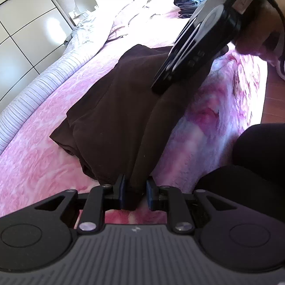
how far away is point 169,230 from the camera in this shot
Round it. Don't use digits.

Six centimetres

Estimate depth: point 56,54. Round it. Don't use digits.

One hundred eighty-four centimetres

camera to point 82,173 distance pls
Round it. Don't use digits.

Twenty-four centimetres

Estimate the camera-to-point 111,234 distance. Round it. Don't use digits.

Six centimetres

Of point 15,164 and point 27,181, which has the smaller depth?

Point 27,181

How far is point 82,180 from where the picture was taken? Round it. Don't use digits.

Twenty-three centimetres

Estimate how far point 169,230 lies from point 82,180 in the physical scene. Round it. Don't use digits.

Nineteen centimetres

